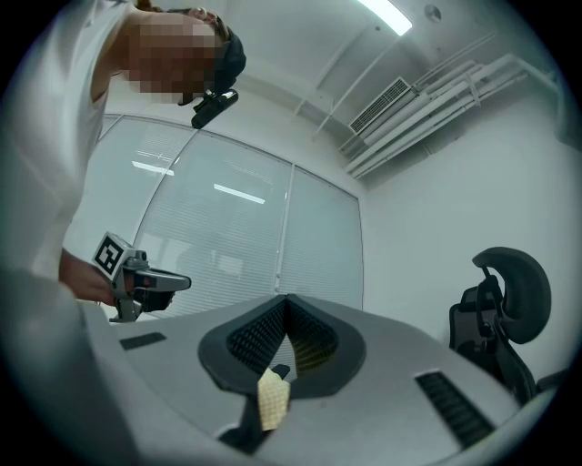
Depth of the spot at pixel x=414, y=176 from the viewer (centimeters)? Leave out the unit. 138.3
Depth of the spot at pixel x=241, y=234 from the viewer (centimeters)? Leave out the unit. 102.5
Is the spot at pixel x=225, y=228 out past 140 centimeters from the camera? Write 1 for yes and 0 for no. 0
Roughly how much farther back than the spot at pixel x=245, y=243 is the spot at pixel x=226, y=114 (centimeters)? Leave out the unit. 27.0
